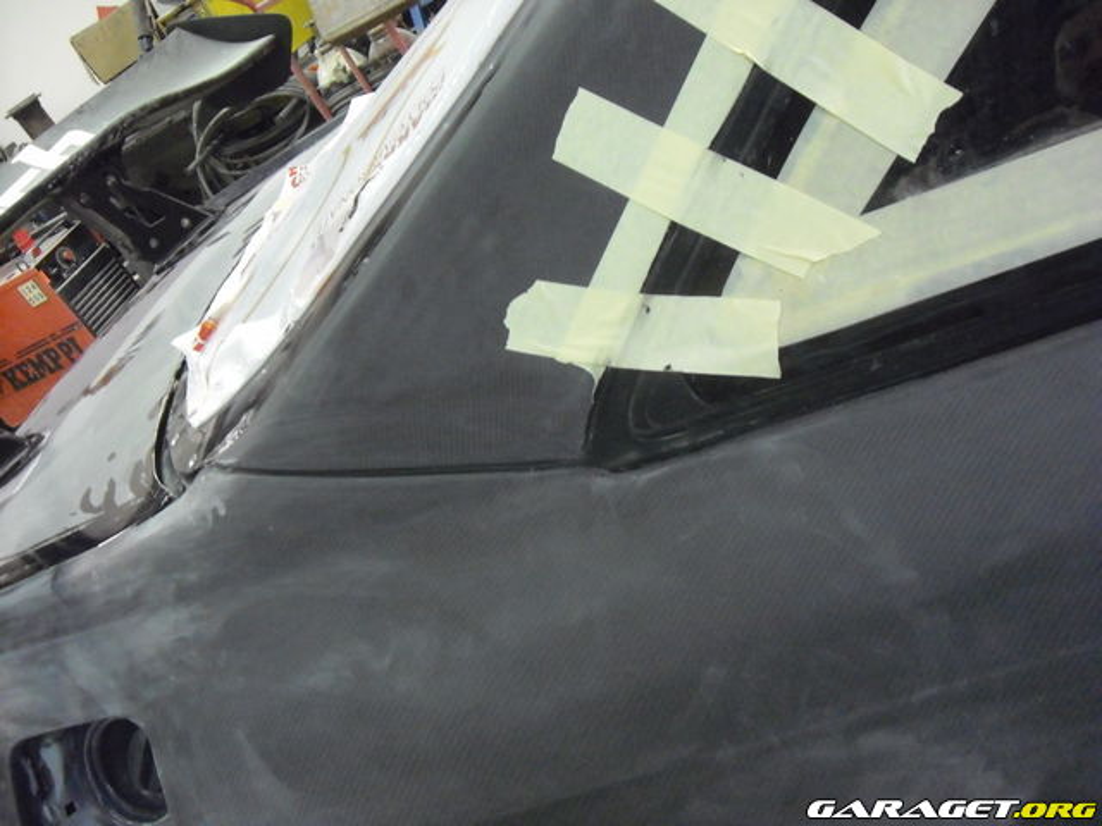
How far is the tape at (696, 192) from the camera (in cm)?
74.9
